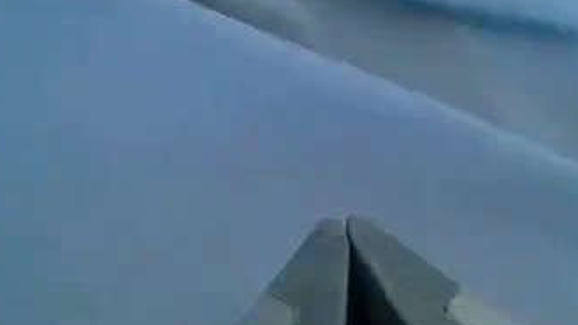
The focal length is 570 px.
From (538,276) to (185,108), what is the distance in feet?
0.462

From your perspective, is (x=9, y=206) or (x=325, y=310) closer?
(x=325, y=310)

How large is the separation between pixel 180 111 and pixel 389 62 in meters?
0.087

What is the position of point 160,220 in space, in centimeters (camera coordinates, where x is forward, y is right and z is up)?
(18.9, -4.3, -1.9)

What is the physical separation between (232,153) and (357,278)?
0.121 meters

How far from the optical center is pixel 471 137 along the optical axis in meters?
0.216

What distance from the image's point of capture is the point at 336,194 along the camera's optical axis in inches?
8.01

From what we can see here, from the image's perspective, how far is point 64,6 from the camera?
0.684 ft

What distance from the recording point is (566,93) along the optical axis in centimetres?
24.0

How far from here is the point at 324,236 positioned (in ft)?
0.311

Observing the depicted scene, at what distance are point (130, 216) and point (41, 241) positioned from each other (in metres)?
0.029

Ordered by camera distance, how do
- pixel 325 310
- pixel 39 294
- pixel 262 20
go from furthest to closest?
1. pixel 262 20
2. pixel 39 294
3. pixel 325 310

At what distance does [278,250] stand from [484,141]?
90 millimetres

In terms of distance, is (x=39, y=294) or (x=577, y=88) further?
(x=577, y=88)

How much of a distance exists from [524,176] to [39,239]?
173 mm

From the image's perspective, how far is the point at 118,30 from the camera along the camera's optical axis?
0.208 metres

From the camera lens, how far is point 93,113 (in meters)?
0.198

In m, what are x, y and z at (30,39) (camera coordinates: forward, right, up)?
(0.203, -0.093, 0.044)

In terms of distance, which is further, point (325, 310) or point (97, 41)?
point (97, 41)

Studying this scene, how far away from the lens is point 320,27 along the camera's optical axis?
231 mm

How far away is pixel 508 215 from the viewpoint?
0.212m

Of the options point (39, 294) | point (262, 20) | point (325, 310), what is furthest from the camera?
point (262, 20)

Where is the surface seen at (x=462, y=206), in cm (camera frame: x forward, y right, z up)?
(21.0, 6.4, -1.6)
